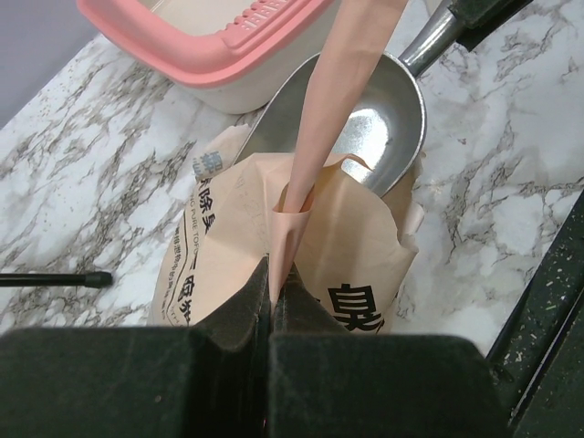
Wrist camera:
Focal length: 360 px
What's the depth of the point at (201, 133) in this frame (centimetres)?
44.1 centimetres

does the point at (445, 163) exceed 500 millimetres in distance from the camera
no

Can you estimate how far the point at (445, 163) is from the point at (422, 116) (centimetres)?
20.6 centimetres

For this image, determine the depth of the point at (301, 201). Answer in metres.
0.097 metres

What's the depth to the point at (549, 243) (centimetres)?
29.6 centimetres

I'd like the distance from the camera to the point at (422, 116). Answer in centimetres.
16.0 centimetres

